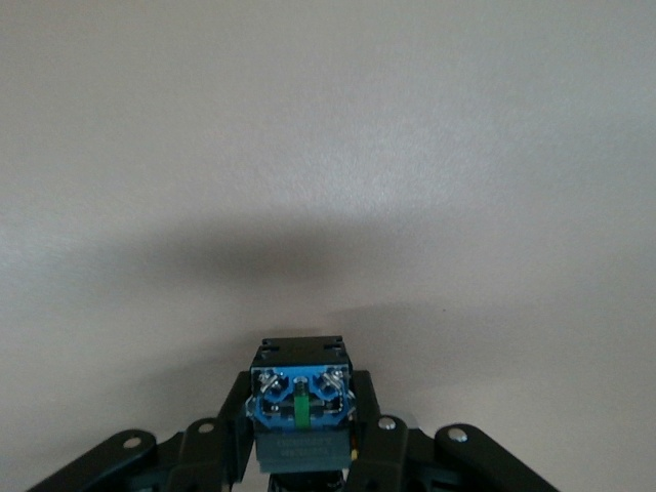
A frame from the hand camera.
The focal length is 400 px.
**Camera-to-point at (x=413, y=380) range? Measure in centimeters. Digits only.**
18.8

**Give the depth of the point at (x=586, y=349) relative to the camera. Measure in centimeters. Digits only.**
18.8

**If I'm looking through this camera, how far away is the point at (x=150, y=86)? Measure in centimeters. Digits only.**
17.4

